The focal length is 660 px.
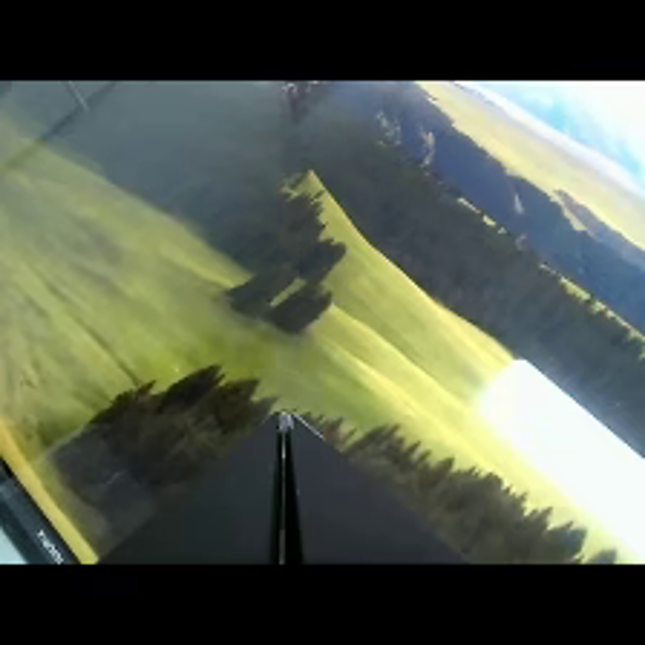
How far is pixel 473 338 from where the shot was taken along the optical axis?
54.2cm

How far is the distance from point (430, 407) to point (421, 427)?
18mm

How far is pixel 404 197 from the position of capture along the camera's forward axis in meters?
0.60

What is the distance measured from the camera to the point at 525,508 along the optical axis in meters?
0.48

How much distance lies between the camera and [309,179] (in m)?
0.61

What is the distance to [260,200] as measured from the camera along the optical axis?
0.61 meters

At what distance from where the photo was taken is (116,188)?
63.4 centimetres

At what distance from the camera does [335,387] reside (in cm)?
52.6

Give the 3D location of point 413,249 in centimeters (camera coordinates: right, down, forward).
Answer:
(11.6, -9.4, 57.8)

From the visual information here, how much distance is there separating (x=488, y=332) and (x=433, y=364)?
0.186 ft

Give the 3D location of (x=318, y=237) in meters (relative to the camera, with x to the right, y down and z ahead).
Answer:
(0.033, -0.105, 0.585)

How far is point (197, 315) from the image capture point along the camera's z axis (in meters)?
0.56

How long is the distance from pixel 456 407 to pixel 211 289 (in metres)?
0.23

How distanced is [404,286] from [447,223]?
8.0 cm

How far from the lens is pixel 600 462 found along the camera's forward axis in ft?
1.61

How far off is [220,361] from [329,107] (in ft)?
0.94

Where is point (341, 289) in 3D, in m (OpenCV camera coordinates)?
(0.051, -0.057, 0.561)

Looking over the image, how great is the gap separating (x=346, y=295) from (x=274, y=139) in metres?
0.19
